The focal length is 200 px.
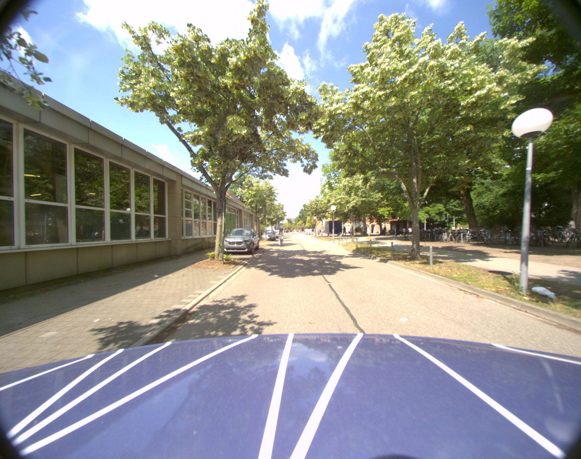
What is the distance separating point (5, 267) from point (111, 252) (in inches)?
107

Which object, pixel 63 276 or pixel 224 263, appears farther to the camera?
pixel 224 263

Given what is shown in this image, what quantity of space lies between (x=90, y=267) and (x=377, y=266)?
10737 mm

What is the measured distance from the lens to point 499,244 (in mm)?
16034

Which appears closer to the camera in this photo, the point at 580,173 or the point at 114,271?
the point at 114,271

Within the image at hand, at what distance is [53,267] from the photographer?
5.54 metres

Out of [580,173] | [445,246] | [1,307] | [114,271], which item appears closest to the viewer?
[1,307]

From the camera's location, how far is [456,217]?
3423cm

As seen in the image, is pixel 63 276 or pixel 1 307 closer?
pixel 1 307

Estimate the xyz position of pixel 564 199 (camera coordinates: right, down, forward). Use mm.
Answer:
(27675, -3251, 20671)

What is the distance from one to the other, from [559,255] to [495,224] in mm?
26434

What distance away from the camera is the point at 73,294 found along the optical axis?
17.4 feet

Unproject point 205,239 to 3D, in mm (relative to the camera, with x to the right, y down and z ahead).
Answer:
(-6486, 582, 15434)

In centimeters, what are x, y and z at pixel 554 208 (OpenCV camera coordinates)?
(2723, -240, 2112)

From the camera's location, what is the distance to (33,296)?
16.8 feet

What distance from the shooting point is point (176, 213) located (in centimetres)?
1098

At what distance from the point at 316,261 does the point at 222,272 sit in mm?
4895

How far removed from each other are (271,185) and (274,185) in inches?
47.6

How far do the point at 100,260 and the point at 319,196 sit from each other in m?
33.4

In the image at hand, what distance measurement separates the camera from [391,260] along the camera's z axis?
10.2 metres

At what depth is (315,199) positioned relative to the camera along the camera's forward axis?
36.6 m

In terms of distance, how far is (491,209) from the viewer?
24.5m

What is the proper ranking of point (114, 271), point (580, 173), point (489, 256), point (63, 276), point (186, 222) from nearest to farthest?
1. point (63, 276)
2. point (114, 271)
3. point (580, 173)
4. point (489, 256)
5. point (186, 222)
